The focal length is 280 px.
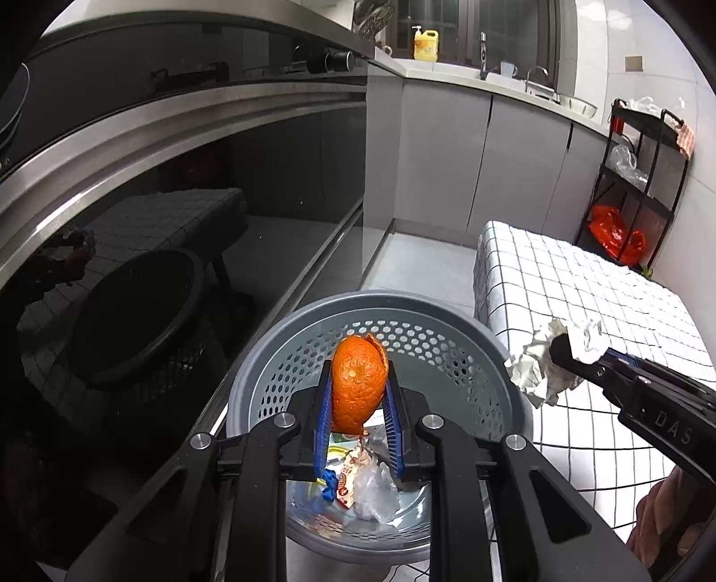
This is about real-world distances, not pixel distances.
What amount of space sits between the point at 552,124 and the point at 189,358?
1282 millimetres

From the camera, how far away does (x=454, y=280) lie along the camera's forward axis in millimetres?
1060

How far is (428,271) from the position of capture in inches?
43.21

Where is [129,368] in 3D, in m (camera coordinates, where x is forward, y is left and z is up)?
(0.167, 0.194, -0.058)

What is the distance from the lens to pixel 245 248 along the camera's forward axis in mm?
295

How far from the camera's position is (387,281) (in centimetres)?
104.1

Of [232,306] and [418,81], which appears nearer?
[232,306]

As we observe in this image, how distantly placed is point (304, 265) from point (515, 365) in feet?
1.253

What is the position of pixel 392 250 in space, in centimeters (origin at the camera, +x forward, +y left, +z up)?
(118.9, -14.6, 21.4)

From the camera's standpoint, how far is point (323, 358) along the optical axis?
329 millimetres

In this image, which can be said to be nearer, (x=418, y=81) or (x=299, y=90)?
(x=299, y=90)

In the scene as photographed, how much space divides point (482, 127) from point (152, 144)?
110.0cm

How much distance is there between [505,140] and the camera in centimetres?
83.9

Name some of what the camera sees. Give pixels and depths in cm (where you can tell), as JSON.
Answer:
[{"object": "orange peel", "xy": [358, 385], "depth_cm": 9.9}, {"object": "grey perforated trash basket", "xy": [446, 340], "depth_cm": 29.6}, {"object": "red bag", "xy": [618, 227]}]

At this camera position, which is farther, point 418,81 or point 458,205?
point 458,205

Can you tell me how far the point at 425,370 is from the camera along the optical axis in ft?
1.109

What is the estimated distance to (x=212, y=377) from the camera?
28.1 cm

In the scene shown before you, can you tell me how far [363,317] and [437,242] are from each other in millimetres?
1053
